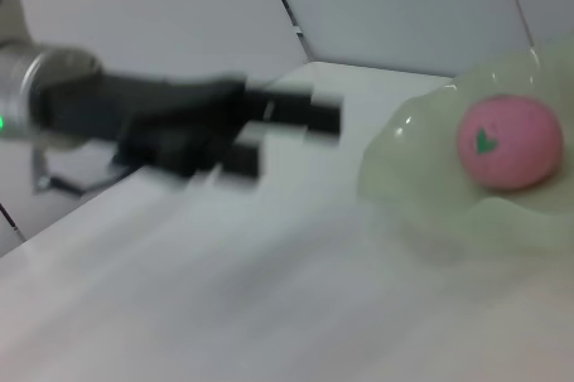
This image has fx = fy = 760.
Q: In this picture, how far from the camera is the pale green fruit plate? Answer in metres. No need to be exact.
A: 0.54m
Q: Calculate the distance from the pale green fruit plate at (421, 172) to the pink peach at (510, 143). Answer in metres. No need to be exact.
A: 0.07m
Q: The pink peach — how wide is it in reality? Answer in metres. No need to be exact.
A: 0.07m
